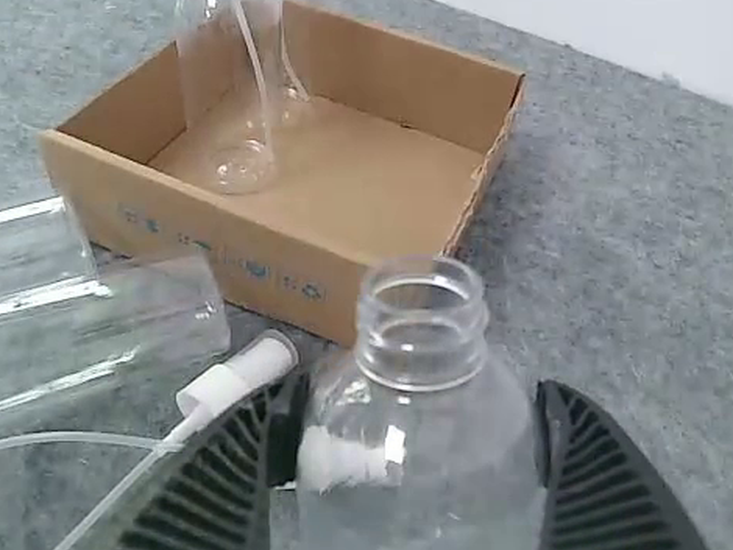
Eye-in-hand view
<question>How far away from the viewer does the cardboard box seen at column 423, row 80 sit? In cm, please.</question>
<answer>Roughly 36.0 centimeters.</answer>
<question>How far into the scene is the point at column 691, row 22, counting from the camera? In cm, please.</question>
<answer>I'd say 42.2 centimeters.</answer>
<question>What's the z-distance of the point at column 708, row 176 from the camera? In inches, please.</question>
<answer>It's 15.2 inches away.</answer>
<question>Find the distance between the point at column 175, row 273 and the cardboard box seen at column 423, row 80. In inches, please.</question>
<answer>About 6.4 inches apart.</answer>
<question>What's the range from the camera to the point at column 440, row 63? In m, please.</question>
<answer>0.350 meters.</answer>
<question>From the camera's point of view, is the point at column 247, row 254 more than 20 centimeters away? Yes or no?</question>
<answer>Yes.</answer>
